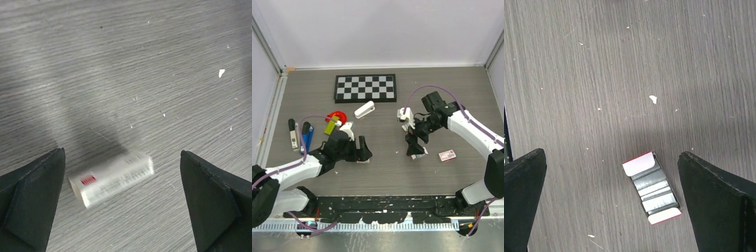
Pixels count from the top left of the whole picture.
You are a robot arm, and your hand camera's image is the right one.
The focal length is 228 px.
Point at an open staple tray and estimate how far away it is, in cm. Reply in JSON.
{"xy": [652, 188], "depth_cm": 24.6}
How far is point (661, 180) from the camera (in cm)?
24.4
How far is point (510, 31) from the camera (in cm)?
28.1
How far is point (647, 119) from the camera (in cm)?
25.2
